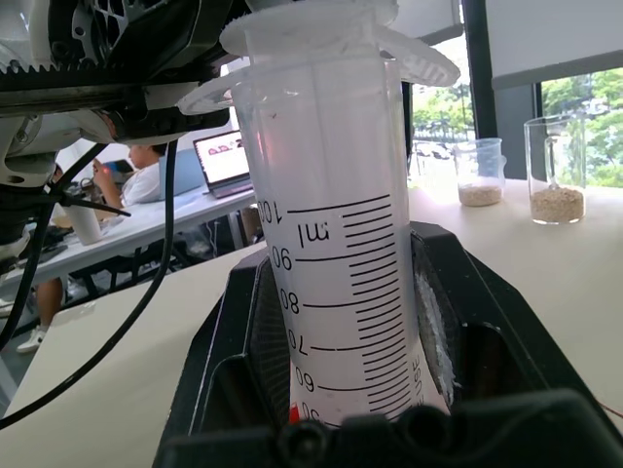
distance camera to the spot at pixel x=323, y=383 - 8.5 centimeters
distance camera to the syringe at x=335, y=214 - 7.3 centimeters
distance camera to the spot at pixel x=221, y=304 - 7.3 centimeters
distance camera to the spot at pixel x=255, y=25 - 6.9 centimeters
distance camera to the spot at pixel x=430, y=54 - 7.7 centimeters
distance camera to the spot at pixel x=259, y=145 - 7.5 centimeters
